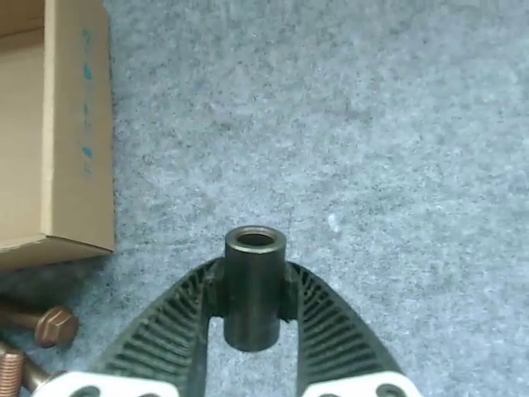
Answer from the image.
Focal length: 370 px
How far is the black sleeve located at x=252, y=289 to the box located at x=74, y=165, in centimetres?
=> It's about 11.1 centimeters.
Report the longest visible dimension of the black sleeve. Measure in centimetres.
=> That's around 3.9 centimeters.
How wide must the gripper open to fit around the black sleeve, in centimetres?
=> Around 1.8 centimeters, I'd say.
